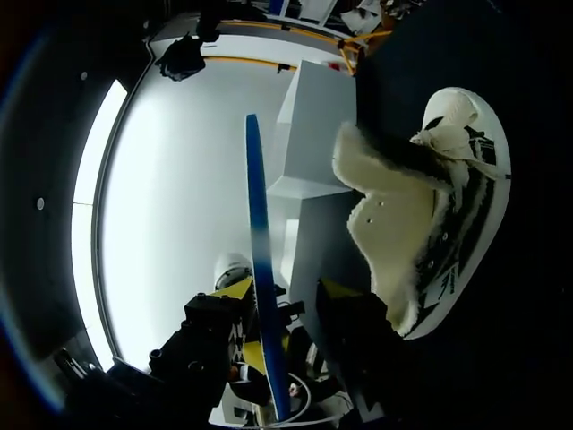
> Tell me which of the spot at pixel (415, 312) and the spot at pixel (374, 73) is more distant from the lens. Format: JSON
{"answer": "spot at pixel (374, 73)"}
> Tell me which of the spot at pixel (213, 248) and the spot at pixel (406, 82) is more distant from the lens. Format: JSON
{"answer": "spot at pixel (213, 248)"}
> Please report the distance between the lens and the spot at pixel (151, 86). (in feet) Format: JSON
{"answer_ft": 4.3}
